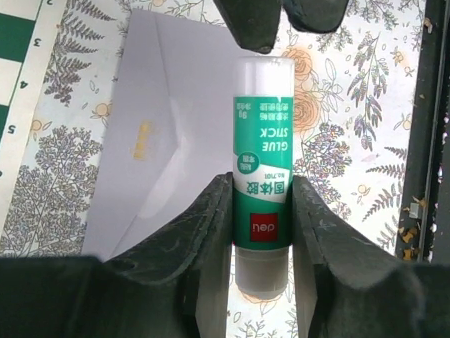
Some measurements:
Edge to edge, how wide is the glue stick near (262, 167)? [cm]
1.8 centimetres

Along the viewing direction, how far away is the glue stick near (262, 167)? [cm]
13.1 centimetres

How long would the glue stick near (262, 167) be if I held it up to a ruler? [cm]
7.8 centimetres

